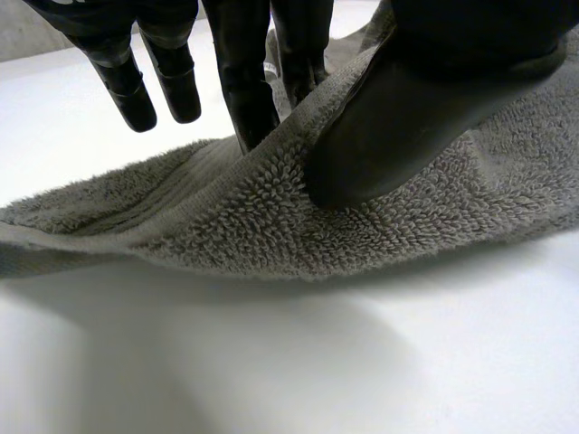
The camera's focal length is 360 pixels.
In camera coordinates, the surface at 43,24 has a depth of 574 mm.
